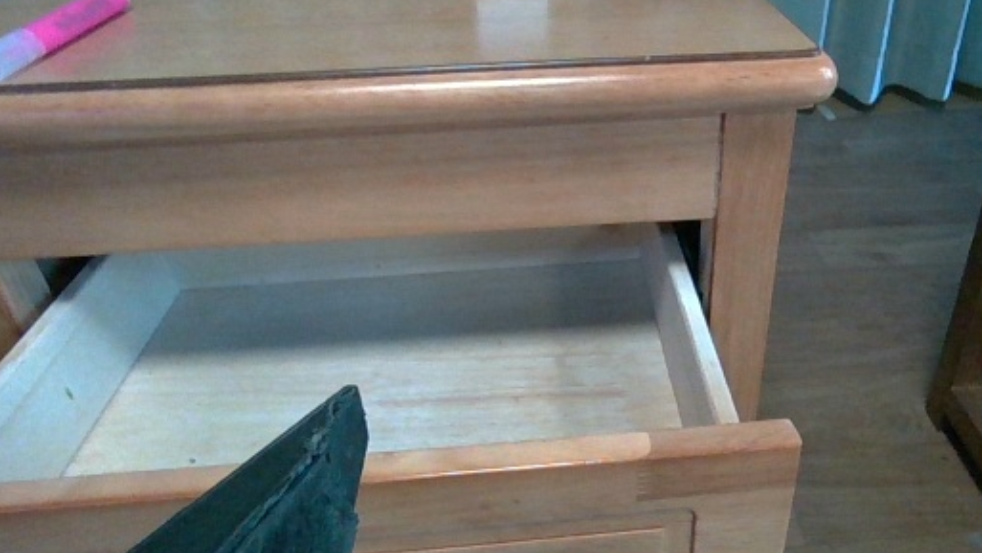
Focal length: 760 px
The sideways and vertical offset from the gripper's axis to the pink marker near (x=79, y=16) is 28.9 cm left and 3.1 cm down.
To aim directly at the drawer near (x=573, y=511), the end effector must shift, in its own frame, down.
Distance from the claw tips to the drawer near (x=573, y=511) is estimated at 20.3 cm.
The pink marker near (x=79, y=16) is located 44.0 cm from the end effector's fingertips.
